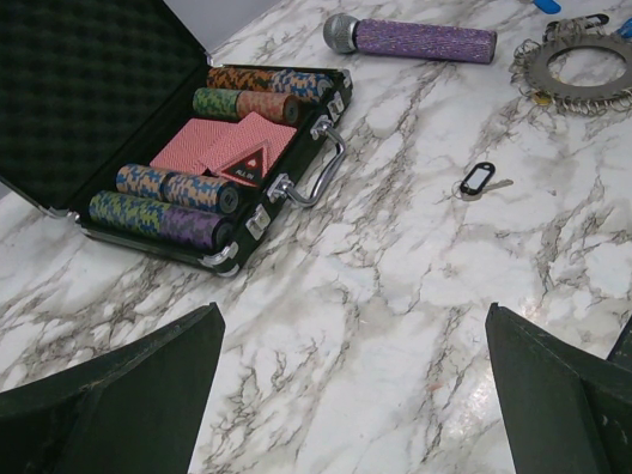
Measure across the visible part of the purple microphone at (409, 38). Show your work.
Actual size: about 4.0 cm
Opposite edges: (407, 57), (411, 24)
Size in the image = sqrt((411 - 407)^2 + (57 - 24)^2) = 33 px
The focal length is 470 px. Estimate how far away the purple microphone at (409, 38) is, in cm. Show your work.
Distance = focal length * actual size / size in the image = 470 * 4.0 / 33 = 57.0 cm
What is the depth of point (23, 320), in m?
0.476
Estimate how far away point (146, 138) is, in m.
0.568
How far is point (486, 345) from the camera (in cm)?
36.5
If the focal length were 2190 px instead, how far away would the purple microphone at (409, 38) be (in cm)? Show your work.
Distance = focal length * actual size / size in the image = 2190 * 4.0 / 33 = 265.5 cm
